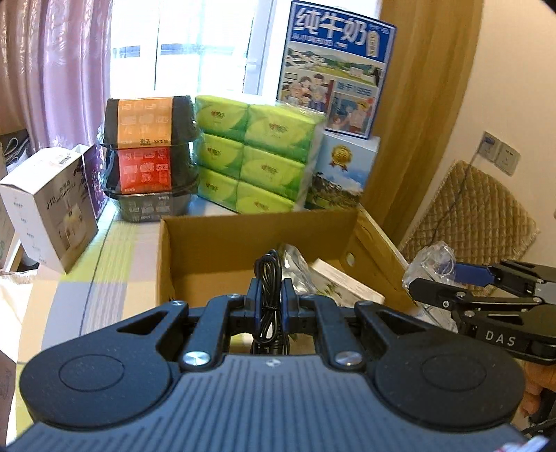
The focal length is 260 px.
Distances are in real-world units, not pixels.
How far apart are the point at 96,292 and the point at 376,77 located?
68.2 centimetres

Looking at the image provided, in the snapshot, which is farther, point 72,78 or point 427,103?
point 72,78

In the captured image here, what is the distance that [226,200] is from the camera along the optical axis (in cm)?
58.1

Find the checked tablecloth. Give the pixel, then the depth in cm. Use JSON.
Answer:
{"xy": [104, 264], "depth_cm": 40.5}

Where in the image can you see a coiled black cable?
(269, 278)

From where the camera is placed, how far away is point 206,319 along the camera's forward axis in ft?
0.262

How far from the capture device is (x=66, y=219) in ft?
1.131

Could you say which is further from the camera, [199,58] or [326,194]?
[199,58]

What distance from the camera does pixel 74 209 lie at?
1.198 ft

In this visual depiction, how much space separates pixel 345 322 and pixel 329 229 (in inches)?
14.94

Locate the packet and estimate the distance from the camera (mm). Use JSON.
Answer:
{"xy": [429, 259], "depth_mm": 185}

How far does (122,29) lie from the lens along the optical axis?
0.950 metres

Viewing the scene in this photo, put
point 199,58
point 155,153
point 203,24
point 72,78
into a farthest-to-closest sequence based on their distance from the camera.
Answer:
point 199,58 > point 203,24 > point 72,78 > point 155,153

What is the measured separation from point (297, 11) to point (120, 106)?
1.246 feet

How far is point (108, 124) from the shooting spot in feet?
1.233

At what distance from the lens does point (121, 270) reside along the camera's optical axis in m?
0.406

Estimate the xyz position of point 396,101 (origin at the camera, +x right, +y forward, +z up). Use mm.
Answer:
(361, 638, 350)

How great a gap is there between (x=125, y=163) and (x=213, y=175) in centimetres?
20.2

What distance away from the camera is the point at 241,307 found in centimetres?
10.1

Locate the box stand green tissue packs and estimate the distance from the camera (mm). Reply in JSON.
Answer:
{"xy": [257, 156], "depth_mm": 493}

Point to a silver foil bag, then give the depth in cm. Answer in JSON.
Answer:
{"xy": [295, 257], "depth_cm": 40.1}

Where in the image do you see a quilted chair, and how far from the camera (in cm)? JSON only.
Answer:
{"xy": [469, 216], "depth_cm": 70.9}

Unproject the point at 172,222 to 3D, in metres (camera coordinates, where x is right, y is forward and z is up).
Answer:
(-0.142, 0.348, -0.003)
